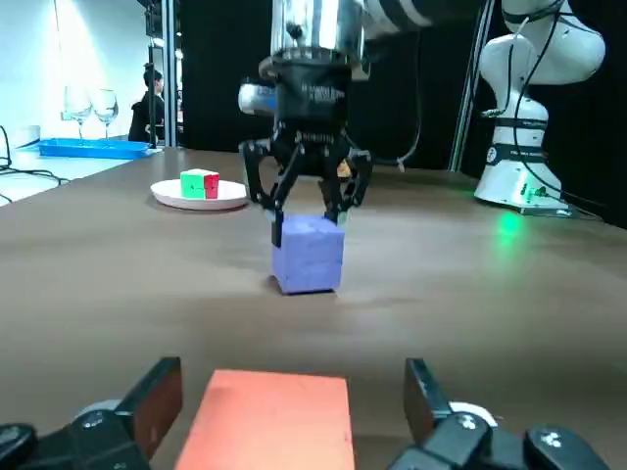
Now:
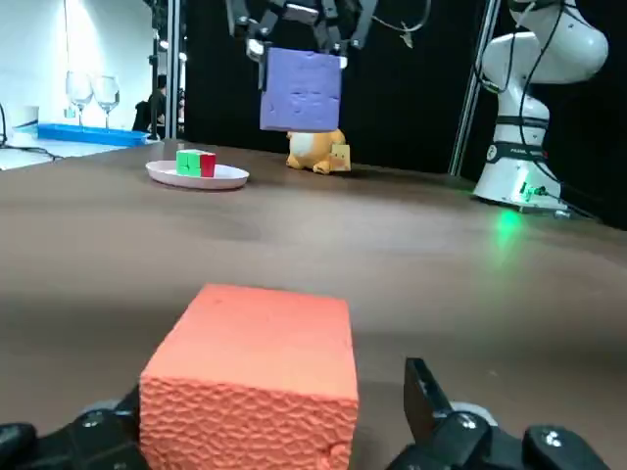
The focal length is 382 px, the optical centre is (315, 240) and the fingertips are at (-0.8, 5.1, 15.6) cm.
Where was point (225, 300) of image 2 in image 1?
[237, 390]
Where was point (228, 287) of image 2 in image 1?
[239, 373]
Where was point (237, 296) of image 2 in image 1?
[247, 383]
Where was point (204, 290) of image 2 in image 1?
[216, 377]
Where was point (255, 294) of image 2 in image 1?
[263, 379]
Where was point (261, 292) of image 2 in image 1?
[268, 376]
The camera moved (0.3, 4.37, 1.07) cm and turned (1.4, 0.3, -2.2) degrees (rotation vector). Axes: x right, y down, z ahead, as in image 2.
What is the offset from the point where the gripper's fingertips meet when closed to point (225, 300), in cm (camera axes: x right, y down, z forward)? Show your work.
Match in image 1: (237, 390)
Lens distortion: small
Corrected for the turn = (237, 390) rotated by (-1.4, -0.3, 2.2) degrees = (228, 398)
Shift in y = 398 − 300 = 98 px
Pixels from centre = 398 − 240 = 158 px
Depth = (focal length × move down − pixels from centre × move ahead) ÷ shift = (382 × 4.37 − 158 × 1.07) ÷ 98 = (1669.34 − 169.06) ÷ 98 = 1500.28 ÷ 98 = 15.3 cm
Right of the camera = (x − centre x) × depth ÷ focal length = (225 − 315) × 15.3 ÷ 382 = -3.6 cm
Down from the camera = (y − centre y) × depth ÷ focal length = (300 − 240) × 15.3 ÷ 382 = 2.4 cm
From the fingertips = (right, down, depth) − fingertips = (-3.6, 2.4, 15.3) − (-0.8, 5.1, 15.6) = (-2.8, -2.7, -0.3) cm
Between the fingers? no
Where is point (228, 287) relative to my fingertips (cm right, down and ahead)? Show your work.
Match in image 1: (239, 373)
Lens distortion: small
Corrected for the turn = (239, 373) rotated by (-1.4, -0.3, 2.2) degrees = (231, 381)
Shift in y = 381 − 287 = 94 px
Pixels from centre = 381 − 240 = 141 px
Depth = (focal length × move down − pixels from centre × move ahead) ÷ shift = (382 × 4.37 − 141 × 1.07) ÷ 94 = (1669.34 − 150.87) ÷ 94 = 1518.47 ÷ 94 = 16.2 cm
Right of the camera = (x − centre x) × depth ÷ focal length = (228 − 315) × 16.2 ÷ 382 = -3.7 cm
Down from the camera = (y − centre y) × depth ÷ focal length = (287 − 240) × 16.2 ÷ 382 = 2.0 cm
From the fingertips = (right, down, depth) − fingertips = (-3.7, 2.0, 16.2) − (-0.8, 5.1, 15.6) = (-2.9, -3.1, 0.6) cm
Between the fingers? no
